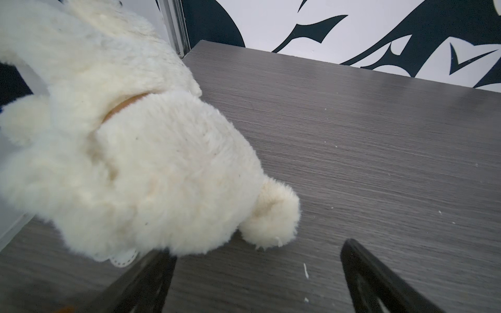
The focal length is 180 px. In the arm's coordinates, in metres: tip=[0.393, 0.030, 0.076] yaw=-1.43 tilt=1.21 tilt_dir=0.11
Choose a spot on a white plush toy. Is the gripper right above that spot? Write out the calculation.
White plush toy: pixel (121, 149)
Spot straight below the gripper: (247, 273)
Error right in the image ≈ -0.068 m
Error up in the image ≈ 0.032 m
Image right, in the arm's axes = (cos(yaw), sin(yaw)) = (cos(-1.43), sin(-1.43)) = (0.140, -0.990)
Image up, in the arm's axes = (-sin(yaw), cos(yaw)) = (0.990, 0.140)
Move = error right × image right + error up × image up = -0.068 × (0.140, -0.990) + 0.032 × (0.990, 0.140) = (0.022, 0.072) m
New position = tip + move = (0.393, 0.030) + (0.022, 0.072) = (0.415, 0.102) m
Length of the move = √(0.022² + 0.072²) = 0.075 m
Lined up (within 0.02 m)? 0.075 ≥ 0.02, so no
